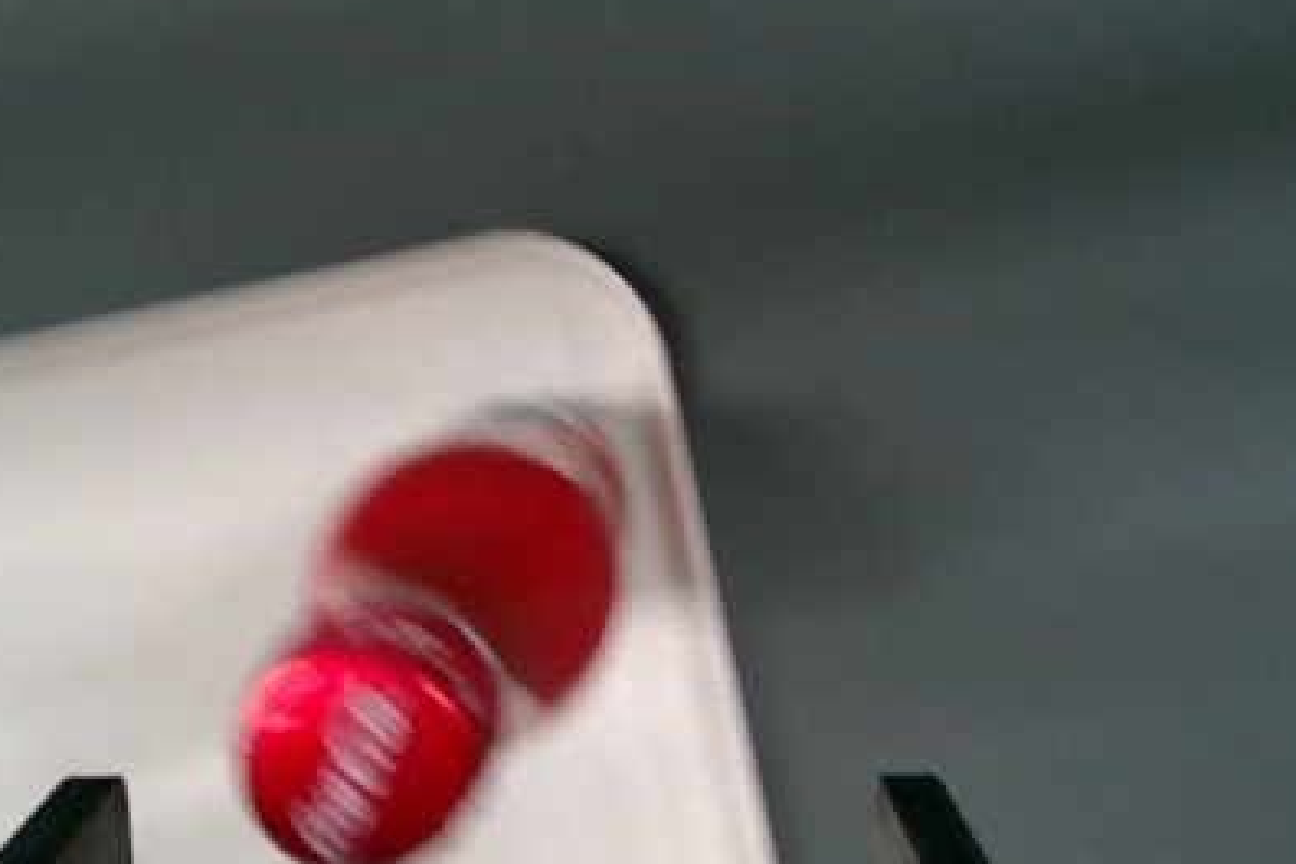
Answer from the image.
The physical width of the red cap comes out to 3.7 cm.
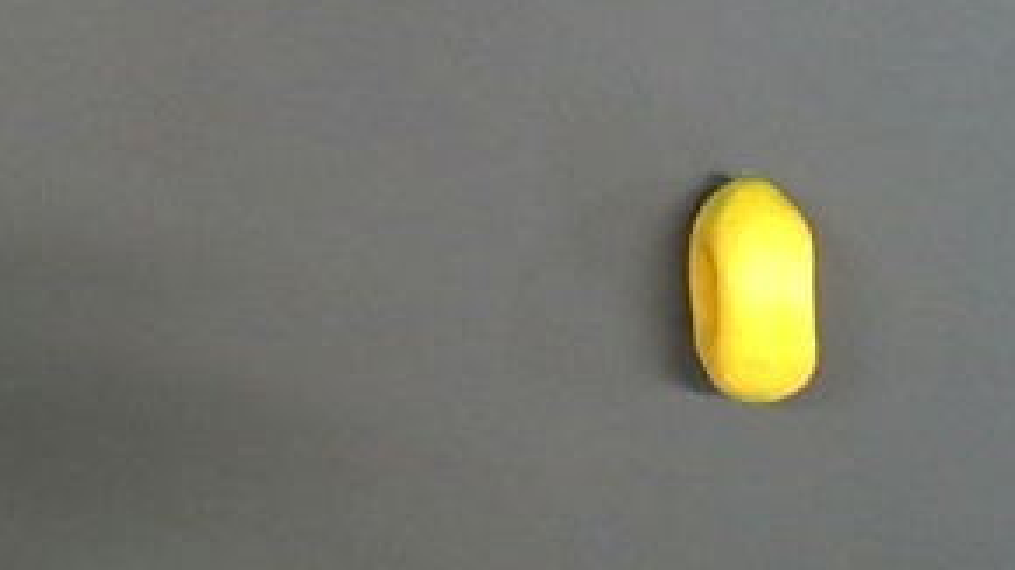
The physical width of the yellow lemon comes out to 4.3 cm.
